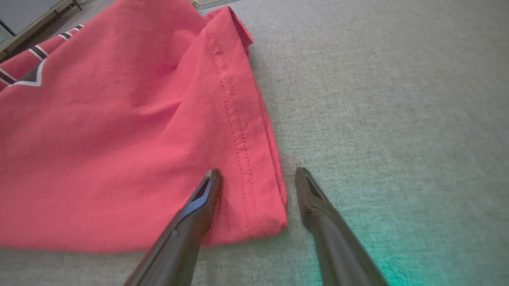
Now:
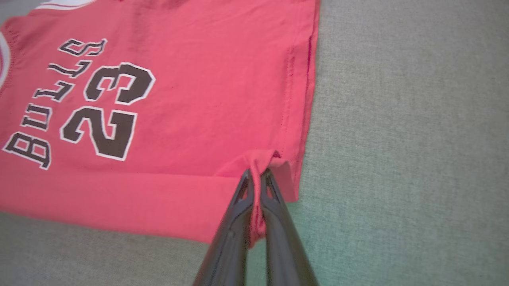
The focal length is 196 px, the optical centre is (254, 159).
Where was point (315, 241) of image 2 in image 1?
[471, 136]
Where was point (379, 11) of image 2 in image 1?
out of view
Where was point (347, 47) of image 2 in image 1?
out of view
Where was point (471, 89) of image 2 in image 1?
out of view
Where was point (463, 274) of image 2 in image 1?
out of view
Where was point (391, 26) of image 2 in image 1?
out of view
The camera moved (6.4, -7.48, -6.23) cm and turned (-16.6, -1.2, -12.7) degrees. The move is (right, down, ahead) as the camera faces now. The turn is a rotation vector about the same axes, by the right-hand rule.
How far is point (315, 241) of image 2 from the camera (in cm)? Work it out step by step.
Match in image 1: (471, 136)
Lens distortion: too large to triangulate
Depth by eye: about 14.7 cm
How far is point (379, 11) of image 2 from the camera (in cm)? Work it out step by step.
Match in image 1: out of view, so can't triangulate
Depth by eye: about 21.1 cm
